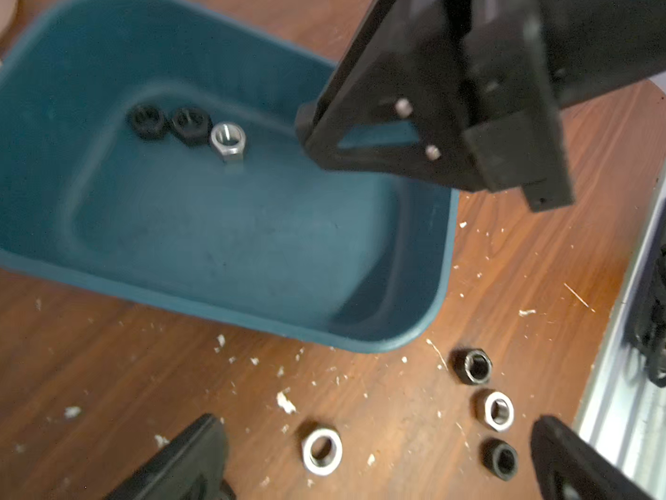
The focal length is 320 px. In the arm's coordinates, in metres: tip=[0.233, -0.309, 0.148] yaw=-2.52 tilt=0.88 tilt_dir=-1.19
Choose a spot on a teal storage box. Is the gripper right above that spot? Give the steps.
Teal storage box: pixel (274, 245)
Going straight down, the gripper lands at: (321, 398)
Gap right in the picture ≈ -0.040 m
Gap up in the picture ≈ 0.097 m
Picture right, in the arm's axes = (cos(yaw), sin(yaw)) = (cos(-2.52), sin(-2.52)) = (-0.813, -0.582)
Picture up, in the arm's axes = (-sin(yaw), cos(yaw)) = (0.582, -0.813)
Move = gap right × picture right + gap up × picture up = -0.040 × (-0.813, -0.582) + 0.097 × (0.582, -0.813) = (0.089, -0.056) m
Goal = tip + move = (0.233, -0.309) + (0.089, -0.056) = (0.322, -0.365) m
Length of the move = √(0.089² + (-0.056)²) = 0.105 m
Lined up (within 0.02 m)? 0.105 ≥ 0.02, so no
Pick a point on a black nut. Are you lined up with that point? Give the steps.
Black nut: pixel (192, 125)
Going straight down, the gripper lands at: (321, 398)
Gap right in the picture ≈ -0.106 m
Gap up in the picture ≈ 0.173 m
Picture right, in the arm's axes = (cos(yaw), sin(yaw)) = (cos(-2.52), sin(-2.52)) = (-0.813, -0.582)
Picture up, in the arm's axes = (-sin(yaw), cos(yaw)) = (0.582, -0.813)
Move = gap right × picture right + gap up × picture up = -0.106 × (-0.813, -0.582) + 0.173 × (0.582, -0.813) = (0.187, -0.079) m
Goal = tip + move = (0.233, -0.309) + (0.187, -0.079) = (0.420, -0.388) m
Length of the move = √(0.187² + (-0.079)²) = 0.203 m
Lined up (within 0.02 m)? 0.203 ≥ 0.02, so no
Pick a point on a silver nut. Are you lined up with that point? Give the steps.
Silver nut: pixel (227, 135)
Going straight down, the gripper lands at: (321, 398)
Gap right in the picture ≈ -0.082 m
Gap up in the picture ≈ 0.172 m
Picture right, in the arm's axes = (cos(yaw), sin(yaw)) = (cos(-2.52), sin(-2.52)) = (-0.813, -0.582)
Picture up, in the arm's axes = (-sin(yaw), cos(yaw)) = (0.582, -0.813)
Move = gap right × picture right + gap up × picture up = -0.082 × (-0.813, -0.582) + 0.172 × (0.582, -0.813) = (0.167, -0.092) m
Goal = tip + move = (0.233, -0.309) + (0.167, -0.092) = (0.400, -0.401) m
Length of the move = √(0.167² + (-0.092)²) = 0.191 m
Lined up (within 0.02 m)? 0.191 ≥ 0.02, so no
